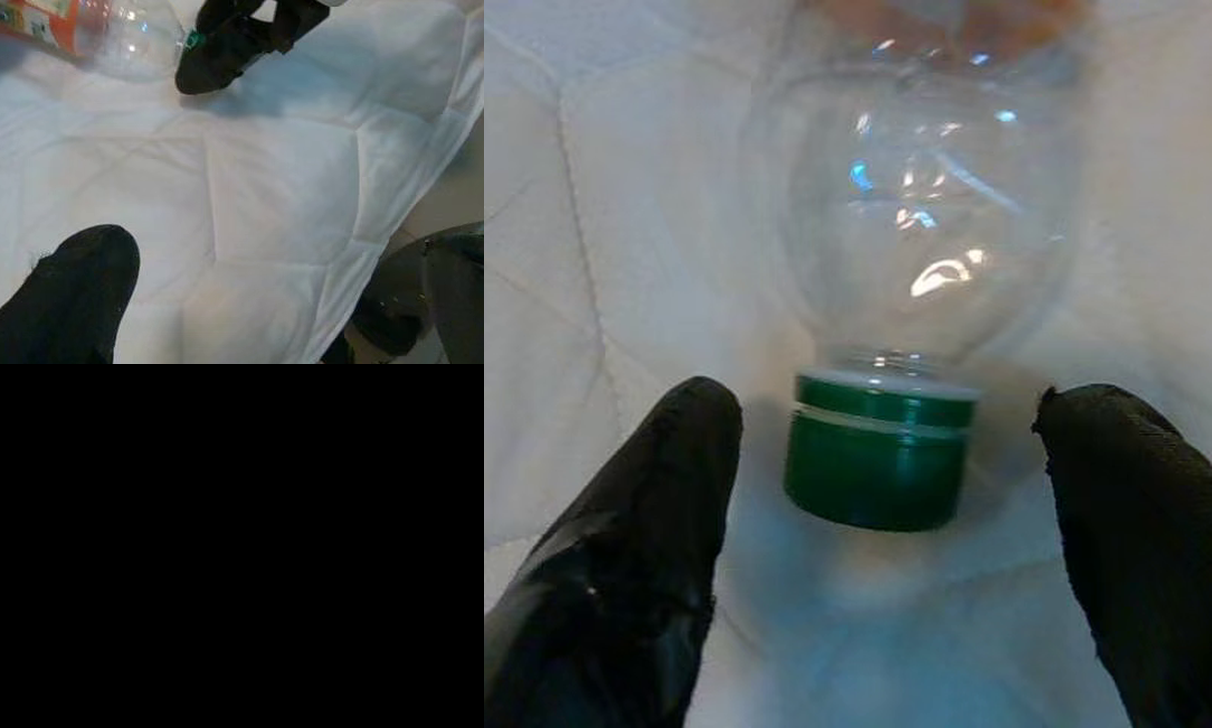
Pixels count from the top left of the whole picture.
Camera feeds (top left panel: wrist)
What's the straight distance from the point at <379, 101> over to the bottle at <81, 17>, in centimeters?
20.9cm or so.
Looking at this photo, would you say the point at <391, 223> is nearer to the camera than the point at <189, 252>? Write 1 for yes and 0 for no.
0
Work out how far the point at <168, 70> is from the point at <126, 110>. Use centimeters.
Roughly 4.1cm.
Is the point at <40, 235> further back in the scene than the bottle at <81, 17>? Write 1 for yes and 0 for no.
0
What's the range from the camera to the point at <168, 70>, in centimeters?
Somewhere near 30.8cm.
